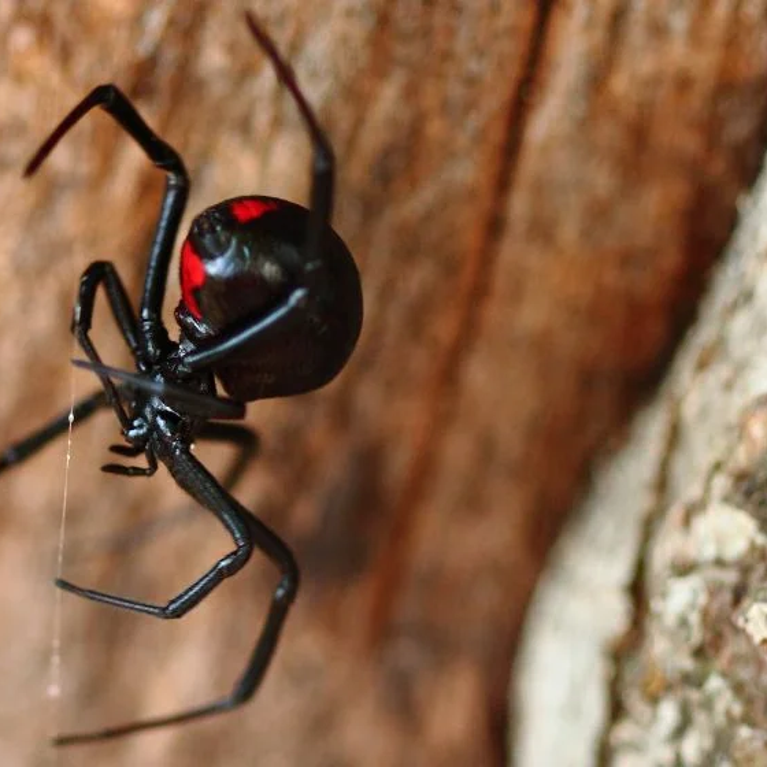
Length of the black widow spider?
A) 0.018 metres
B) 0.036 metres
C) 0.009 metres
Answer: B) 0.036 metres
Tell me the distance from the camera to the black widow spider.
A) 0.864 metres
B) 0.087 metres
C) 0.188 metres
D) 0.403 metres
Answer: B) 0.087 metres
